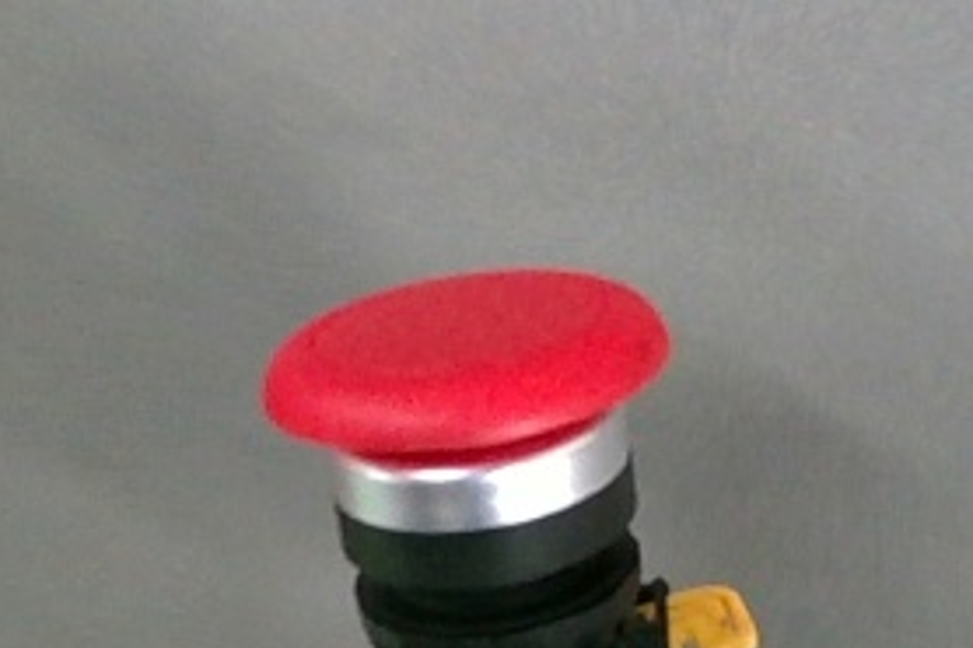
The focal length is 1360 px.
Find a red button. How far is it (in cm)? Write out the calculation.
Pixel: (460, 366)
Endpoints: (263, 397), (665, 339)
Size in the image = sqrt((665 - 263)^2 + (397 - 339)^2) = 406 px
Actual size ≈ 4.0 cm
Depth = focal length * actual size / size in the image = 1360 * 4.0 / 406 = 13.4 cm
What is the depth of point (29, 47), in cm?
21.3
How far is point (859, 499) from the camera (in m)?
0.220
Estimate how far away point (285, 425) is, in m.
0.129
